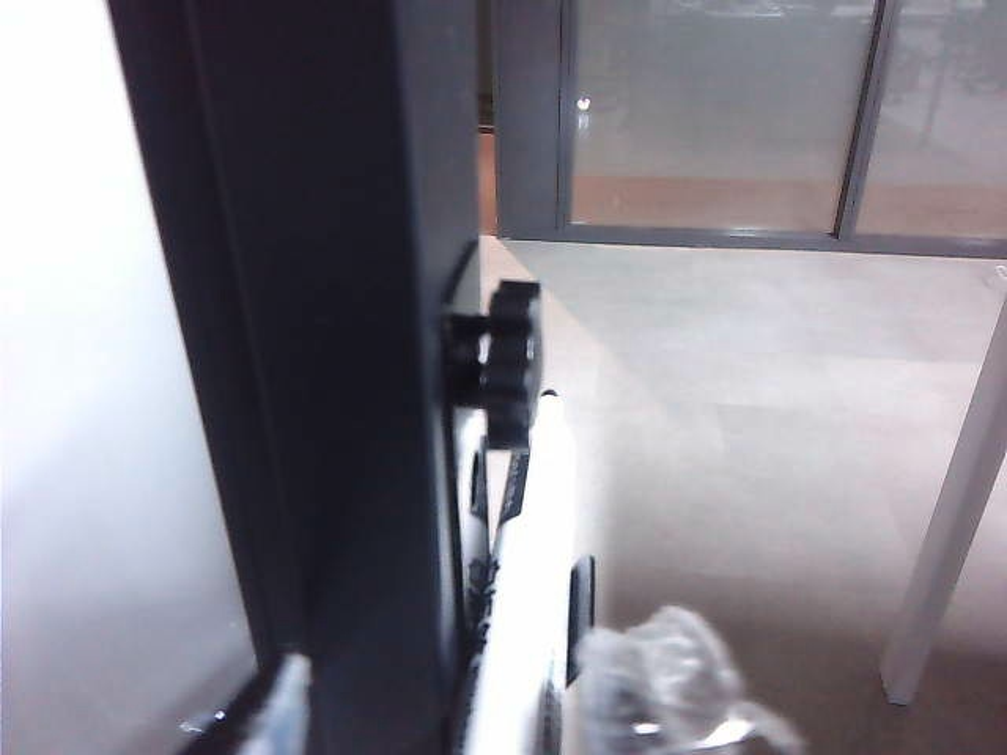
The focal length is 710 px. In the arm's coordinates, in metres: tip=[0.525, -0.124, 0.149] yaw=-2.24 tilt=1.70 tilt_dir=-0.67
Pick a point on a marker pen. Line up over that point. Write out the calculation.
Marker pen: pixel (527, 552)
Spot straight below the gripper: (445, 653)
Error right in the image ≈ 0.011 m
Error up in the image ≈ 0.029 m
Image right, in the arm's axes = (cos(yaw), sin(yaw)) = (cos(-2.24), sin(-2.24)) = (-0.620, -0.784)
Image up, in the arm's axes = (-sin(yaw), cos(yaw)) = (0.784, -0.620)
Move = error right × image right + error up × image up = 0.011 × (-0.620, -0.784) + 0.029 × (0.784, -0.620) = (0.016, -0.027) m
New position = tip + move = (0.525, -0.124) + (0.016, -0.027) = (0.541, -0.151) m
Distance to move = √(0.016² + (-0.027)²) = 0.031 m
Lined up before the move (within 0.02 m)? 0.031 ≥ 0.02, so no
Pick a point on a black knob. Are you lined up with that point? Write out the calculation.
Black knob: pixel (507, 357)
Spot straight below the gripper: (445, 653)
Error right in the image ≈ 0.008 m
Error up in the image ≈ 0.010 m
Image right, in the arm's axes = (cos(yaw), sin(yaw)) = (cos(-2.24), sin(-2.24)) = (-0.620, -0.784)
Image up, in the arm's axes = (-sin(yaw), cos(yaw)) = (0.784, -0.620)
Move = error right × image right + error up × image up = 0.008 × (-0.620, -0.784) + 0.010 × (0.784, -0.620) = (0.003, -0.012) m
New position = tip + move = (0.525, -0.124) + (0.003, -0.012) = (0.528, -0.136) m
Distance to move = √(0.003² + (-0.012)²) = 0.012 m
Lined up (within 0.02 m)? 0.012 < 0.02, so yes
